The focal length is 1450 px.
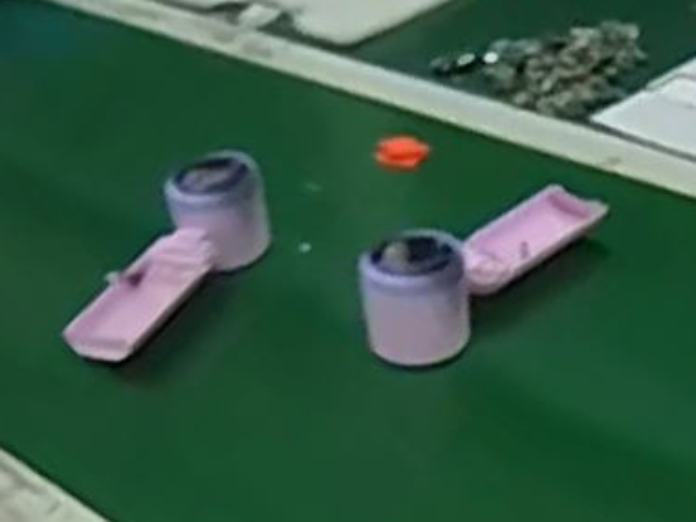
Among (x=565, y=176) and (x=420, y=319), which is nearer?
(x=420, y=319)

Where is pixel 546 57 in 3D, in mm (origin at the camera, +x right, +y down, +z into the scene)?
(148, -151, 1071)

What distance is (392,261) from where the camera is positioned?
2.541 ft

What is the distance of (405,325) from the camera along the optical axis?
767 millimetres

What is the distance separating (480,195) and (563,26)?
21.0 centimetres

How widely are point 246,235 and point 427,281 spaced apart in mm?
162

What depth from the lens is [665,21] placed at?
3.656 ft

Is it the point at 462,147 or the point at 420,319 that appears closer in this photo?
the point at 420,319

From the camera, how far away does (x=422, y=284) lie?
30.02 inches

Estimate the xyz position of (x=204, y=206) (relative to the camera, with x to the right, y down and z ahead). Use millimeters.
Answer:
(-85, -33, 869)

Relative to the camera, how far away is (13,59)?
1.246 m

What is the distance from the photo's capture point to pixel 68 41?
122.7cm

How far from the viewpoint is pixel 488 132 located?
100.0cm

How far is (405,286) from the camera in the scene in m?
0.762

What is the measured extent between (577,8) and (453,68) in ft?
0.430

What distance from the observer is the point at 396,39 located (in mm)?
1139

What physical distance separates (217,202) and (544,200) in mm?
195

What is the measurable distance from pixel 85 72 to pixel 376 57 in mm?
250

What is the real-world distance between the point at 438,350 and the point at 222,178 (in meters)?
0.187

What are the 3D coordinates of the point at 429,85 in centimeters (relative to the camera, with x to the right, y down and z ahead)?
(6.0, -12.9, 106.2)
